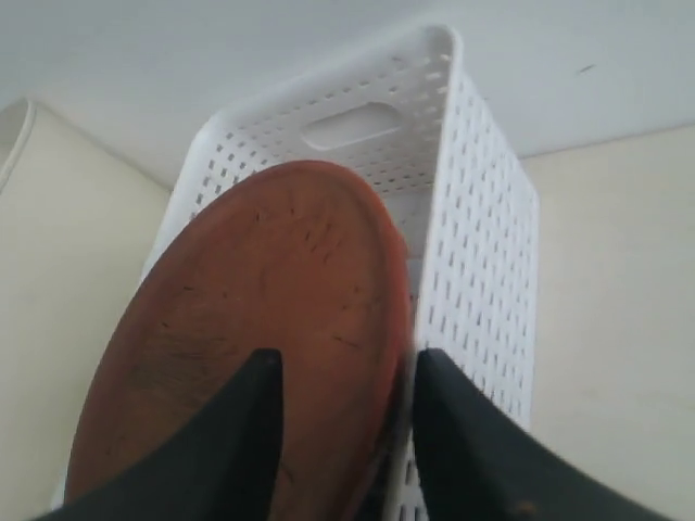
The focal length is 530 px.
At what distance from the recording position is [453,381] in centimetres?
10.0

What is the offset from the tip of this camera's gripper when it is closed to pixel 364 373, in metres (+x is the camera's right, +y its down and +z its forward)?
(0.005, -0.003, -0.003)

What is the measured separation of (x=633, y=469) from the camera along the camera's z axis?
171 millimetres

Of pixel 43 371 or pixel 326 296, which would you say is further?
pixel 43 371

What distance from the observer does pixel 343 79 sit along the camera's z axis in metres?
0.212

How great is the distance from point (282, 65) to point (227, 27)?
2.6 cm

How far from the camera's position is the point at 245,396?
0.304ft

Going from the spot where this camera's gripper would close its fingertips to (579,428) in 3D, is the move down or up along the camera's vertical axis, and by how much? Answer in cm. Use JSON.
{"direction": "down", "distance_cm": 3.3}

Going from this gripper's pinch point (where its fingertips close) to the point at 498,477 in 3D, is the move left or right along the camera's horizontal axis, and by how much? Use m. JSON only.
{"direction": "right", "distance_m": 0.021}

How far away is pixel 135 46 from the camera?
23.2 centimetres

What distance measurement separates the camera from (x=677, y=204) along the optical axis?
0.646 feet

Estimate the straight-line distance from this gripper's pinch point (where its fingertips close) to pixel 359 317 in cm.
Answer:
1.5

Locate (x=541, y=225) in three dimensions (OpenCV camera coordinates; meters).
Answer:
(0.083, -0.006, 0.227)

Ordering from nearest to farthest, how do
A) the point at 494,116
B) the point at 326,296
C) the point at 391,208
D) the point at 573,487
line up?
1. the point at 573,487
2. the point at 326,296
3. the point at 494,116
4. the point at 391,208

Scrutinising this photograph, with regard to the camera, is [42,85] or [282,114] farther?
[42,85]

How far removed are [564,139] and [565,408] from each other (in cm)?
11.1

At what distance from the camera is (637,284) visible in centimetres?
19.4

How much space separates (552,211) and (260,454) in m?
0.177

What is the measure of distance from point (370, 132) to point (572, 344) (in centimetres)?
12.0

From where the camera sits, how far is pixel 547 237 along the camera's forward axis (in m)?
0.223

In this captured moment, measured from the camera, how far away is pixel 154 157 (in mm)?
321

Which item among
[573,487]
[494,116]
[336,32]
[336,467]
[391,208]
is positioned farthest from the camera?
[391,208]

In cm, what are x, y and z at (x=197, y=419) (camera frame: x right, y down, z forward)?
(-2.4, 2.9, 8.6)

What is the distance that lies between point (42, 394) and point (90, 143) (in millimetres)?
129

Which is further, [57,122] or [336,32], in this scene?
[57,122]

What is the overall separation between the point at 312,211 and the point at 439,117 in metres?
0.090

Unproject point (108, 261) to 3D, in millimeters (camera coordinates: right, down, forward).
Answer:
(-122, 11, 278)
